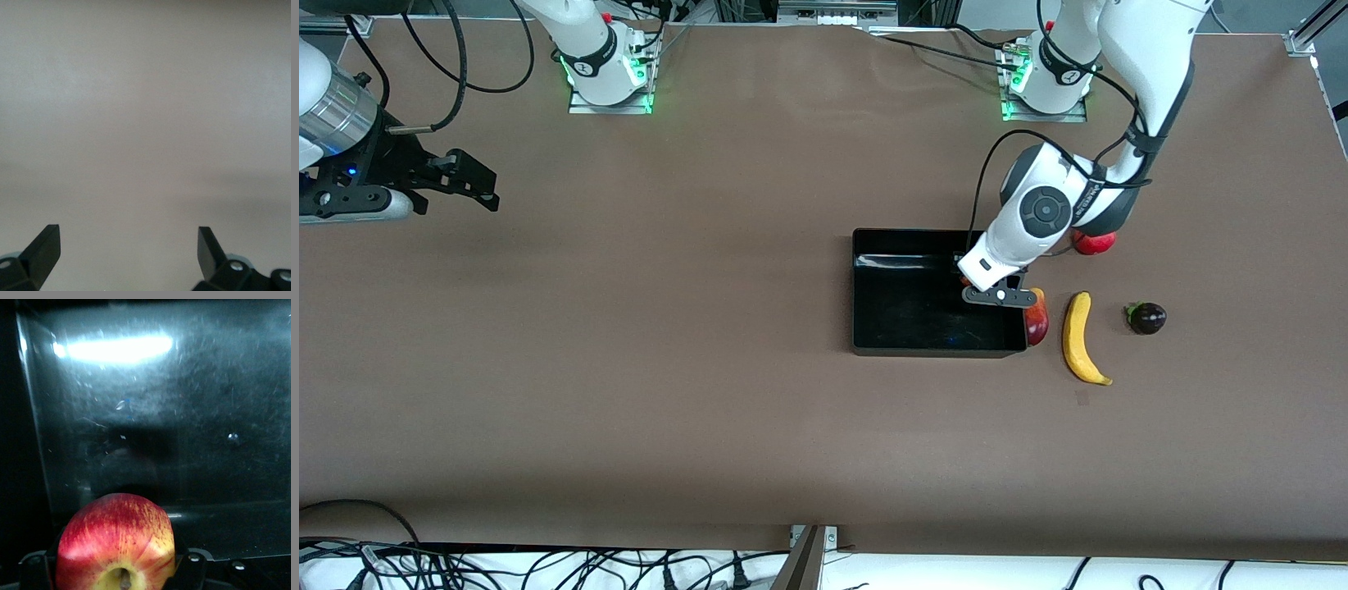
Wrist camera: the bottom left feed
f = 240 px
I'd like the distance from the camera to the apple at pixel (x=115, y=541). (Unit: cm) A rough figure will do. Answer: 12
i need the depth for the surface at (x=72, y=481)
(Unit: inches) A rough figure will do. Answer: 7
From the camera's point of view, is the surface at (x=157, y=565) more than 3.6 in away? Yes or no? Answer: Yes.
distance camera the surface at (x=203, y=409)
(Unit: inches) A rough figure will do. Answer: 7
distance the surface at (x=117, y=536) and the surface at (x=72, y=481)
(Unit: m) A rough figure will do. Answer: 0.08
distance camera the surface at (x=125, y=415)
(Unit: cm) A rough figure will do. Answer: 17
